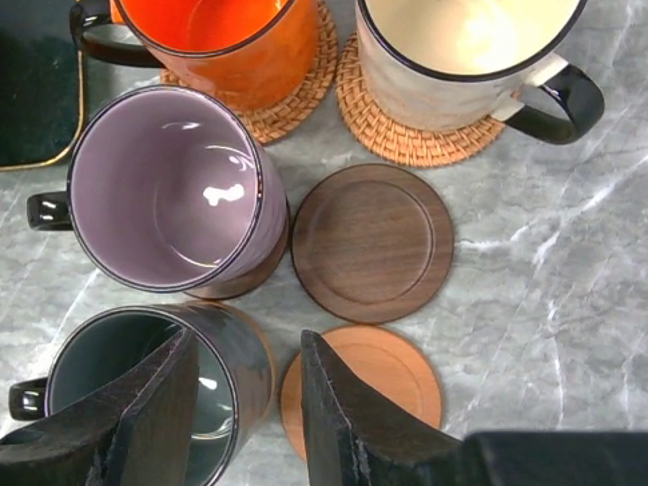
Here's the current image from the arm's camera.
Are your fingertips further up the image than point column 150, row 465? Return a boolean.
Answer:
true
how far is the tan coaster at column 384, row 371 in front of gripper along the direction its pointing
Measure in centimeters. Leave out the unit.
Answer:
6.5
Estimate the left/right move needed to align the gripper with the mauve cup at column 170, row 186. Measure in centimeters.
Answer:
left: 5.2
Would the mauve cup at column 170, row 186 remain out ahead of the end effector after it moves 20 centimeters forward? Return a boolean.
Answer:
false
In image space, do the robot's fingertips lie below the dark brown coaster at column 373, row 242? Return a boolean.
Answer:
true
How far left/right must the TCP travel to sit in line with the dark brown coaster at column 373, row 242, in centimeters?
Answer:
right: 6.4
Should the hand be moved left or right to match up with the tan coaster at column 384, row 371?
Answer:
right
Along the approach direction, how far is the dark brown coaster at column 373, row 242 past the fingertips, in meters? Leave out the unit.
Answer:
0.122
